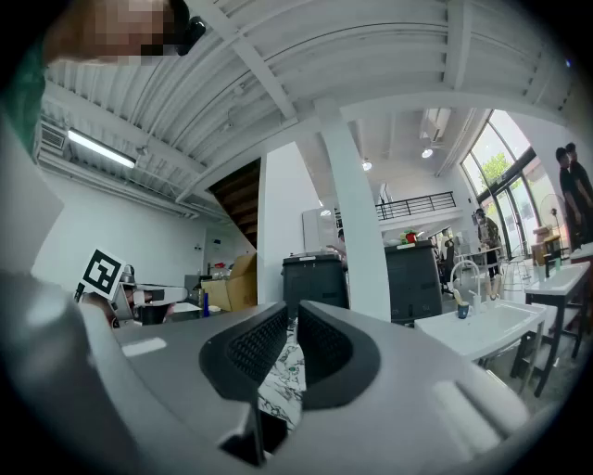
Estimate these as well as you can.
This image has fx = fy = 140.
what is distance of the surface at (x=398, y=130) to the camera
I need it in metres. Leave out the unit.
3.58
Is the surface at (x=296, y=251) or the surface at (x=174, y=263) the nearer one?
surface at (x=296, y=251)
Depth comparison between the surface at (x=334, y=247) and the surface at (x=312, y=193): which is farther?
surface at (x=312, y=193)
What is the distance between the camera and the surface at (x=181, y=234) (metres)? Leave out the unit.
3.02
